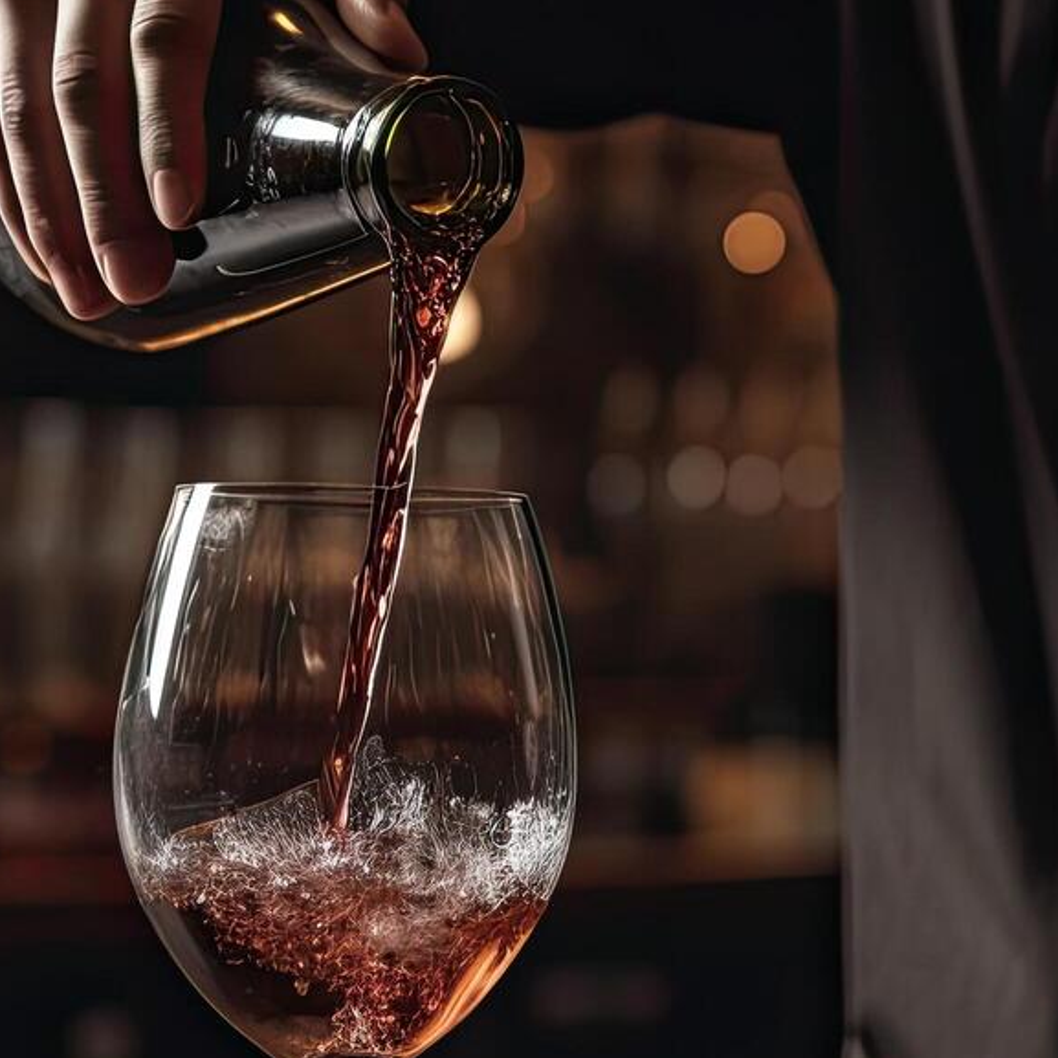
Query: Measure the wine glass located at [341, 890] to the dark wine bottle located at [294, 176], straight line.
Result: approx. 0.208 m
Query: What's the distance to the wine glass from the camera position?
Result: approx. 0.959 m
